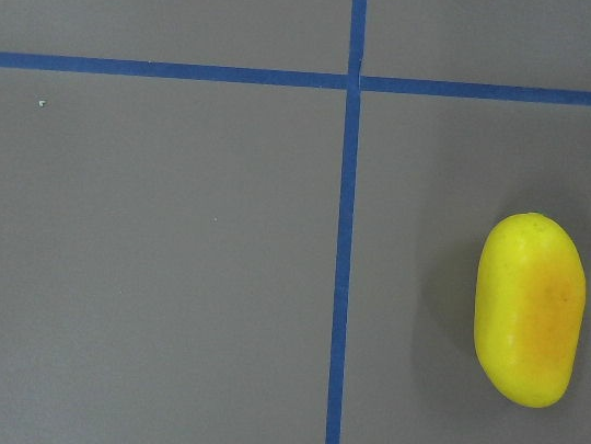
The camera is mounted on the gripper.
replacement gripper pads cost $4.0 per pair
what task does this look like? Possibly picking up the yellow fruit
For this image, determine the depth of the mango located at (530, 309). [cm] 29.9 centimetres from the camera.
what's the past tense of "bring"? brought
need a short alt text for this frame Yellow mango-like fruit on grey surface
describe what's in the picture A smooth, oblong yellow fruit that looks like a mango lies on a grey surface marked with crossing blue lines.
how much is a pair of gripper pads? $4.0
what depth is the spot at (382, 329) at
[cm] Approximately 35.4 centimetres.
